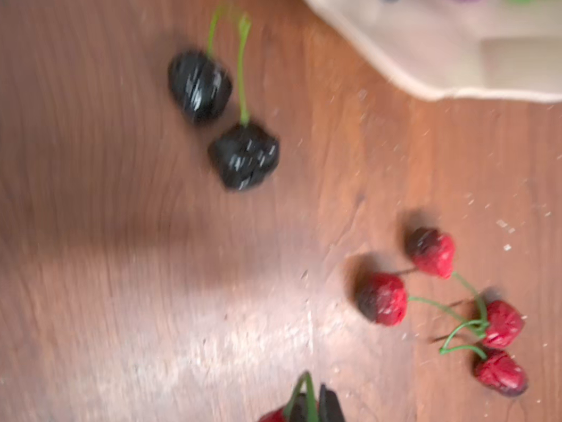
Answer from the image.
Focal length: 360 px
[request] Does the spot at pixel (437, 210) appear closer to the camera than the spot at pixel (206, 312) in this picture? Reply YES or NO.
[reply] NO.
[request] Does the spot at pixel (362, 217) appear closer to the camera than the spot at pixel (99, 224) in this picture? Reply YES or NO.
[reply] NO.
[request] What distance is the spot at pixel (275, 14) from the camera at? Tell me briefly.
[reply] 0.180m.
[request] What is the distance between the camera and the spot at pixel (36, 140)? Tell me briefly.
[reply] 0.158m, roughly.
[request] How far does the camera sit from the spot at pixel (241, 216)? Tell me briefly.
[reply] Estimated at 0.186m.
[request] Length of the straight line joining the spot at pixel (362, 217) and the spot at pixel (241, 216)? Tell me briefly.
[reply] Close to 0.071m.
